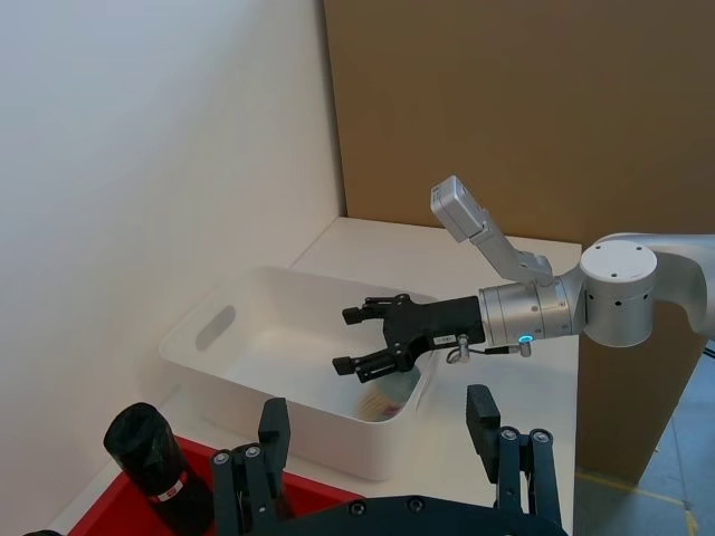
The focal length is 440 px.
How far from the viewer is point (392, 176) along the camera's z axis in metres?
0.88

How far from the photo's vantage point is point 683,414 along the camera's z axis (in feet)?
4.11

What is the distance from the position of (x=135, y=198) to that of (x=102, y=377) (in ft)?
0.67

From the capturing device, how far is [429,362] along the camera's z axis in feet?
1.46

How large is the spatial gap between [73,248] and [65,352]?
106 mm

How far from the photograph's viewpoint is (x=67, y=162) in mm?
418

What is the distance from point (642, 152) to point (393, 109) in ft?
1.36

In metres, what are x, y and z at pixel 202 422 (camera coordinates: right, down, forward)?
(-0.196, 0.202, 0.549)

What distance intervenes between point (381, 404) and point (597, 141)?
20.99 inches

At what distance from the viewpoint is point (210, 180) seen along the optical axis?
0.60m

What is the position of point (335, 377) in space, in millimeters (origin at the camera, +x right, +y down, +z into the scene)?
(-31, 154, 585)

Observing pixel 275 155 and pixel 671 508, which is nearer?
pixel 275 155

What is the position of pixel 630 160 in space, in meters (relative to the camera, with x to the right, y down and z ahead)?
(0.430, -0.161, 0.691)

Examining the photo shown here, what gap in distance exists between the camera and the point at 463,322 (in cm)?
41.1

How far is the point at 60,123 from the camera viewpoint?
0.41 meters

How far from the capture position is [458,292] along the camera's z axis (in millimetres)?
718

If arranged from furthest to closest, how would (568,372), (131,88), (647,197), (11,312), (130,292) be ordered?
(647,197)
(568,372)
(130,292)
(131,88)
(11,312)

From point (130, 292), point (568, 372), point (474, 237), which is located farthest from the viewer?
point (568, 372)

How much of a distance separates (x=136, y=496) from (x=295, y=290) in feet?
0.97

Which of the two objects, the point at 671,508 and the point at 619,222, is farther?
the point at 671,508

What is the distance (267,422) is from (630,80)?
717 mm

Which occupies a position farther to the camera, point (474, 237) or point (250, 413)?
point (250, 413)

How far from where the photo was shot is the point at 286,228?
0.80m
